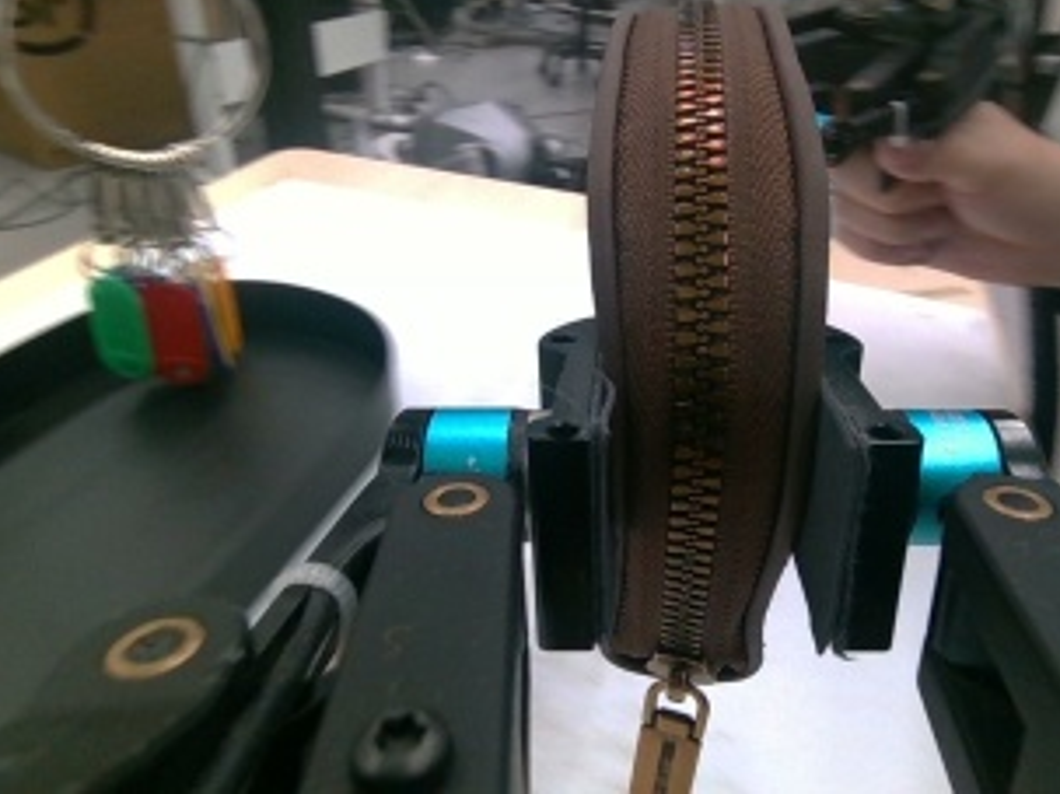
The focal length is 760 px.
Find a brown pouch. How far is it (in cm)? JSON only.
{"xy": [704, 145], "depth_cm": 8.6}
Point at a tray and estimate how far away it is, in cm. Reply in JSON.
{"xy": [99, 494], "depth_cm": 28.7}
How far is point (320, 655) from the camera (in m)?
0.065
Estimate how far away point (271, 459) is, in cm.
31.0
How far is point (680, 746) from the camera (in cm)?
10.2
